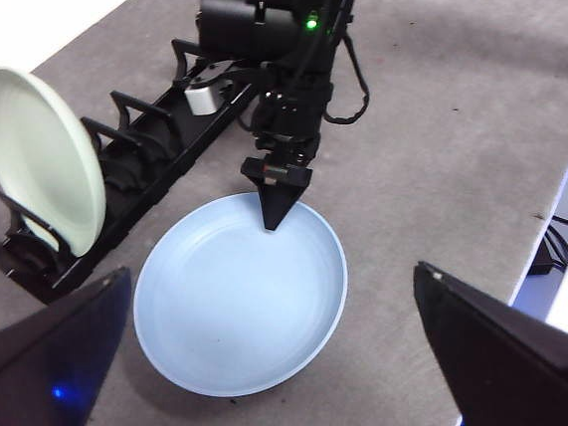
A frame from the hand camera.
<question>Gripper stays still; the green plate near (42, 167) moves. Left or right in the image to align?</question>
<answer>right</answer>
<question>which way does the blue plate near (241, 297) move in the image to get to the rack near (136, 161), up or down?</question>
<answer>up</answer>
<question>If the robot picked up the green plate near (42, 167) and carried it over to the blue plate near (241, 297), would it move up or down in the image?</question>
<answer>down</answer>
